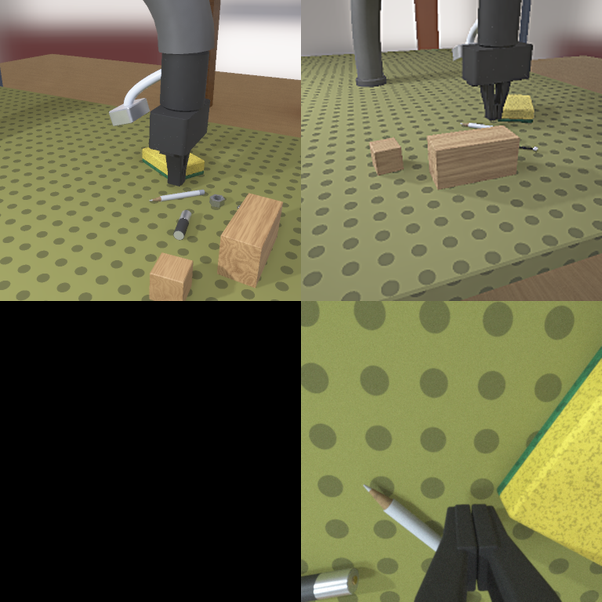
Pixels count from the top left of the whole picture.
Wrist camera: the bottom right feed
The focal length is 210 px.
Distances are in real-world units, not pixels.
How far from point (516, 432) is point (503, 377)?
0.097ft

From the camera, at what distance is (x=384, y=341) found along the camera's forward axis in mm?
95

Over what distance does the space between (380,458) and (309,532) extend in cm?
6.7

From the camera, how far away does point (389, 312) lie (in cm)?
9.2

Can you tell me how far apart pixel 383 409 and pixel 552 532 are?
0.338 ft

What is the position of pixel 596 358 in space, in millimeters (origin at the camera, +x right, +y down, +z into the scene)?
(68, -43, 96)

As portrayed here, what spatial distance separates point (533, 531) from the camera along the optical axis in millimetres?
131

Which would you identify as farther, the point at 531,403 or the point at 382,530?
the point at 382,530

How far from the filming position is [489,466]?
116 mm

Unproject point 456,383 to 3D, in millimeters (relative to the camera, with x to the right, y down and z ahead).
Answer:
(3, -34, 102)

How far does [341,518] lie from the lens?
0.403 feet

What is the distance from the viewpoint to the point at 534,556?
0.137 m

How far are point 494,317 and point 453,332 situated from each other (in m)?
0.020

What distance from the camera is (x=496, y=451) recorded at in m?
0.113

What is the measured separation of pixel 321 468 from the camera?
0.370 feet

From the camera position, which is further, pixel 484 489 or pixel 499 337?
pixel 484 489
